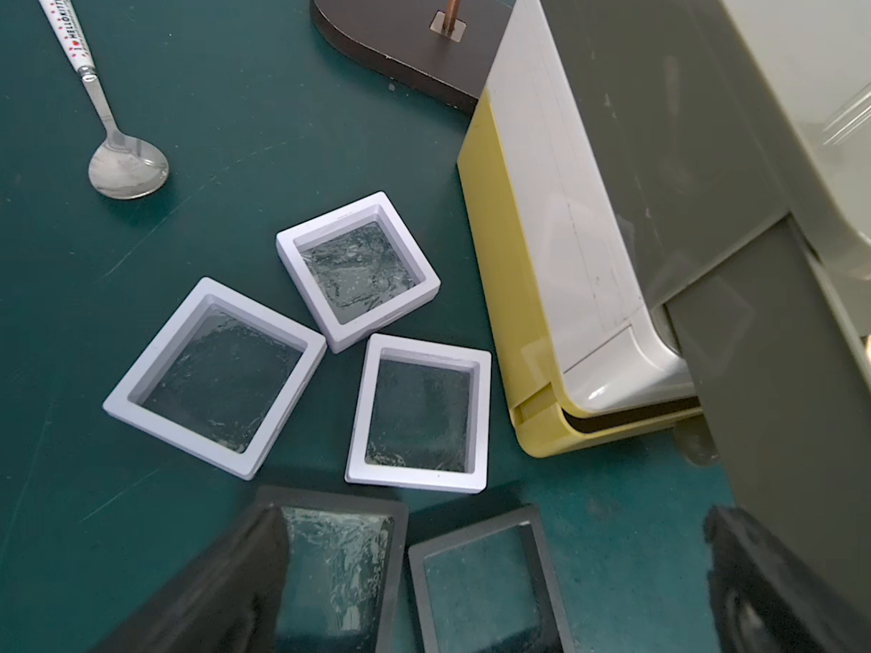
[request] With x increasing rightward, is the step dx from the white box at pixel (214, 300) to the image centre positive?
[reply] Yes
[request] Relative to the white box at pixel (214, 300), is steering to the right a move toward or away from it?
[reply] Away from
